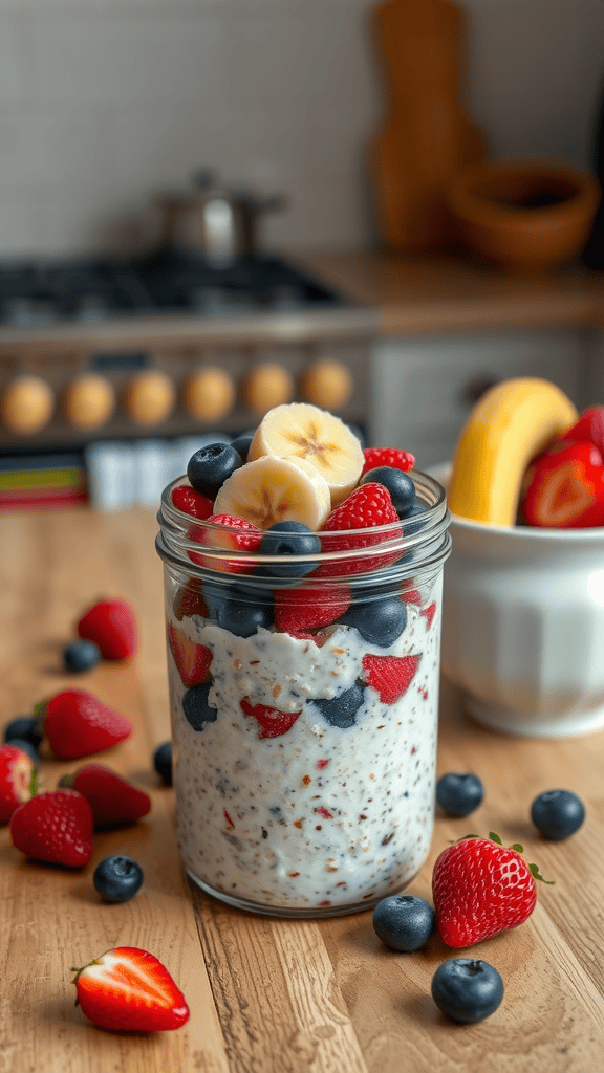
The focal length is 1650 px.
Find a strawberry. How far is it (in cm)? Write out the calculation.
Location: (481, 890)
Edge pixels: (440, 935), (520, 846)
Apparent size = √((520 - 440)² + (935 - 846)²) = 120 px
Actual size ≈ 3.4 cm
Depth = focal length · actual size / apparent size = 1650 · 3.4 / 120 = 46.8 cm
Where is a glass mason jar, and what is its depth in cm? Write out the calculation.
Location: (305, 709)
Edge pixels: (296, 915), (321, 535)
Apparent size = √((321 - 296)² + (915 - 535)²) = 381 px
Actual size ≈ 11.0 cm
Depth = focal length · actual size / apparent size = 1650 · 11.0 / 381 = 47.6 cm
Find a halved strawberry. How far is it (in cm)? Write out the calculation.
Location: (130, 992)
Edge pixels: (72, 971), (189, 1014)
Apparent size = √((189 - 72)² + (1014 - 971)²) = 125 px
Actual size ≈ 3.4 cm
Depth = focal length · actual size / apparent size = 1650 · 3.4 / 125 = 44.9 cm
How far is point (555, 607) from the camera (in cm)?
56.0
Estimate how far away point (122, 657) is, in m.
0.64
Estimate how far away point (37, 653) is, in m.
0.65
